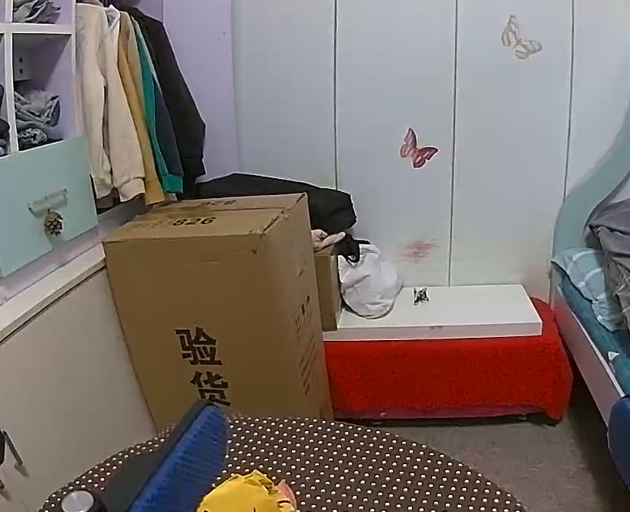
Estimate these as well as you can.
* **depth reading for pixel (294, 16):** 1.5 meters
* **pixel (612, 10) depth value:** 1.2 meters
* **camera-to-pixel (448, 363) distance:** 1.4 meters
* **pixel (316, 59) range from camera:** 1.5 meters
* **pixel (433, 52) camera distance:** 1.4 meters
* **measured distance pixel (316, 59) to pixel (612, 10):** 1.0 meters
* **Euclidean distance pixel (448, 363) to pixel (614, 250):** 0.6 meters
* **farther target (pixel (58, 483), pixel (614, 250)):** pixel (614, 250)
